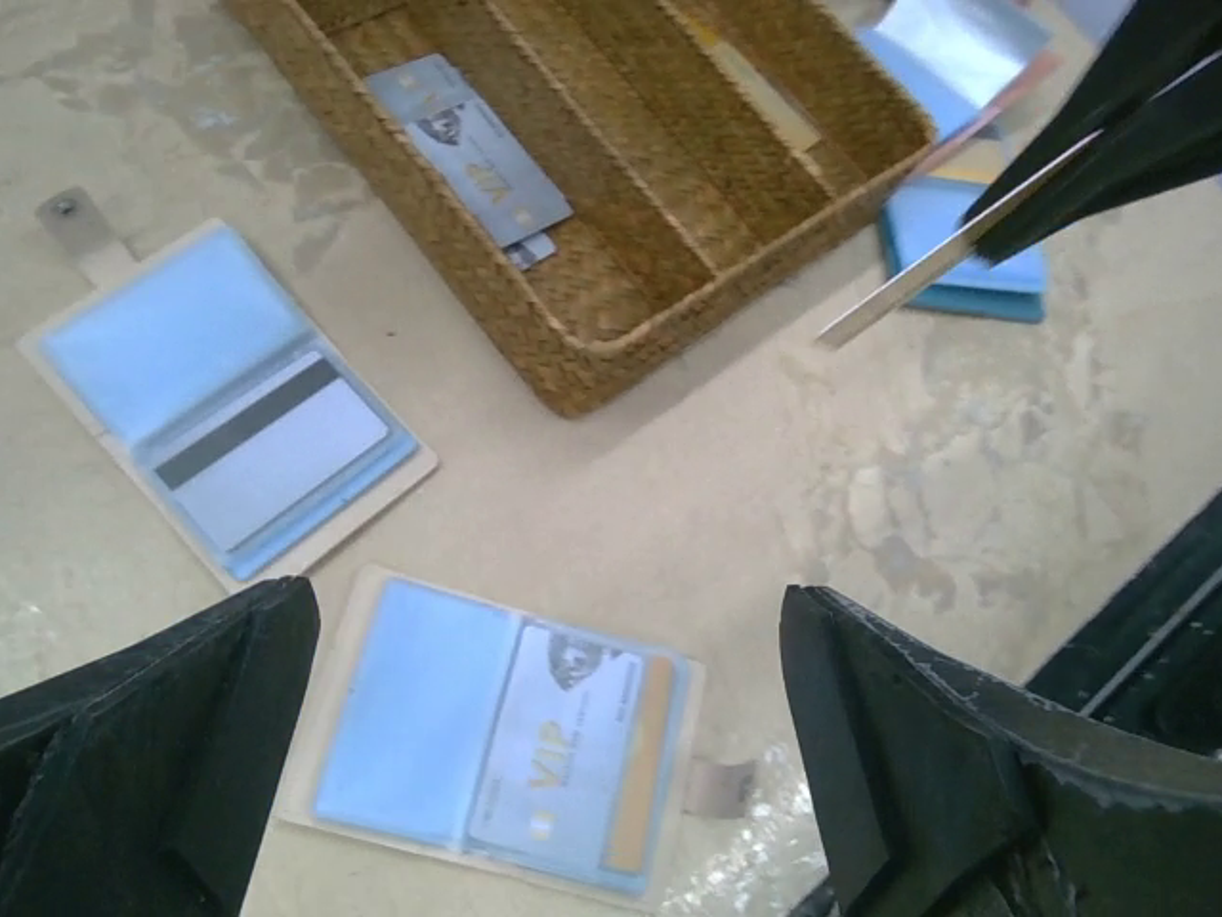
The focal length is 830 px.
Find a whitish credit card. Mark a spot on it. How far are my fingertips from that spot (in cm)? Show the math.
Where the fingertips would meet: pixel (546, 599), depth ≈ 14.8 cm
Whitish credit card: pixel (556, 753), depth ≈ 33.9 cm
Ahead = object depth − fingertip depth = 33.9 − 14.8 = 19.1 cm
Right of the fingertips ≈ -0.5 cm
Down from the fingertips ≈ 9.6 cm
Total distance = √(ahead² + right² + down²) = √(19.1² + (-0.5)² + 9.6²) = 21.4 cm
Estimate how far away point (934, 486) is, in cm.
43.7
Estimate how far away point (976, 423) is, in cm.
45.7
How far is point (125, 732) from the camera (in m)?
0.09
